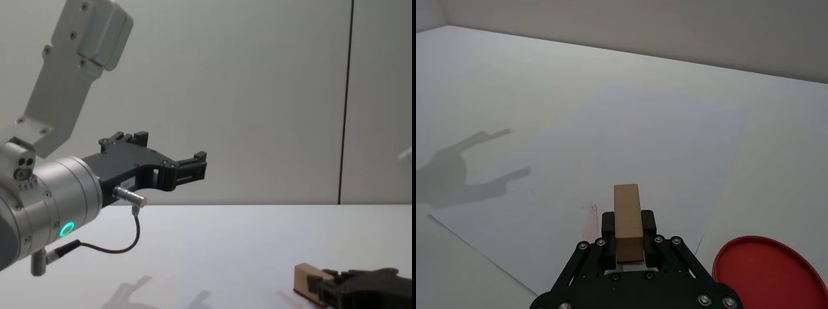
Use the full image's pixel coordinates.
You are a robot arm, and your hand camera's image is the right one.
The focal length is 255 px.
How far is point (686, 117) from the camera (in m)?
0.307
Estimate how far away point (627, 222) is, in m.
0.165
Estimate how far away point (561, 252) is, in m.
0.186
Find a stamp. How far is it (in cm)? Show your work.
Position in the image: (627, 215)
Opposite edges: (626, 184), (630, 262)
Size in the image = sqrt((630 - 626)^2 + (262 - 184)^2) = 78 px
Actual size ≈ 5.4 cm
Depth = focal length * actual size / size in the image = 255 * 5.4 / 78 = 17.7 cm
